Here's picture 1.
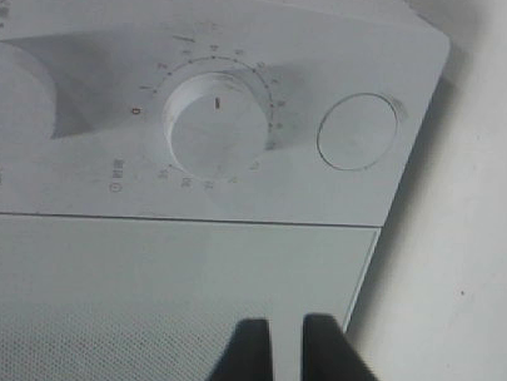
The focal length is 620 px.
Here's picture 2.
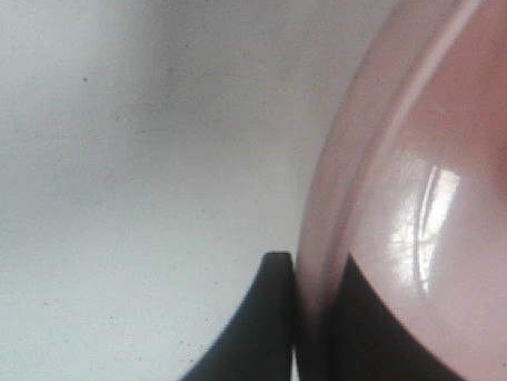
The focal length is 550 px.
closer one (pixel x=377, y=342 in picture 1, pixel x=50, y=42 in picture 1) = pixel x=50, y=42 in picture 1
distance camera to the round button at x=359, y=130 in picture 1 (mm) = 258
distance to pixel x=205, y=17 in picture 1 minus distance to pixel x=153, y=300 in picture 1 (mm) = -58
